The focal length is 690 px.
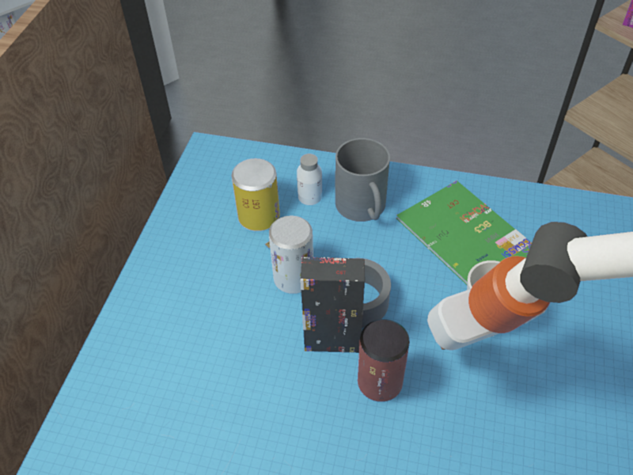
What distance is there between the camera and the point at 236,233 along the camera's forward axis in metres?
1.191

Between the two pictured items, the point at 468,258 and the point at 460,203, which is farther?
the point at 460,203

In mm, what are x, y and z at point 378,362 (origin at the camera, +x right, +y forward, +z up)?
(81, 896, -164)

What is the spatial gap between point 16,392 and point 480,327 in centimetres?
71.4

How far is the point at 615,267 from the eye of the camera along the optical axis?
26.15 inches

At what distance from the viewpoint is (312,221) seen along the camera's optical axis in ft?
3.954

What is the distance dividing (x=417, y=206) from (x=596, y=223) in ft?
1.015

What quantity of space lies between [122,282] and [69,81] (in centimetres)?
32.7

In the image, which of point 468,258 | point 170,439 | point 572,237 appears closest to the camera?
point 572,237

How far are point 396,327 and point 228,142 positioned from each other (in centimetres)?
59.0

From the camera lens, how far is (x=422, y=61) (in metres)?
2.823

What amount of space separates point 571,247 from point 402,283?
447 millimetres

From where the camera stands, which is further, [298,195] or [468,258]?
[298,195]

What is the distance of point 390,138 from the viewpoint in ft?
8.294

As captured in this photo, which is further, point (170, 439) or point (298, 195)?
point (298, 195)

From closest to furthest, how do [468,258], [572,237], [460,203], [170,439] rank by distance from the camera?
1. [572,237]
2. [170,439]
3. [468,258]
4. [460,203]

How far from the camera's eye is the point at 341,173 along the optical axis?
113.7cm

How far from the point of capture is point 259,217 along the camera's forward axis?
1.160m

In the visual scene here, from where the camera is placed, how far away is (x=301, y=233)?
1027 millimetres

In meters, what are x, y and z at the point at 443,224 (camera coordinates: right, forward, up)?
(0.219, 1.184, 0.023)

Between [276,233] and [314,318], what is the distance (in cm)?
14.6

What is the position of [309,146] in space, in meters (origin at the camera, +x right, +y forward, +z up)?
(-0.025, 2.505, 0.330)

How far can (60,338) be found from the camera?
1169mm
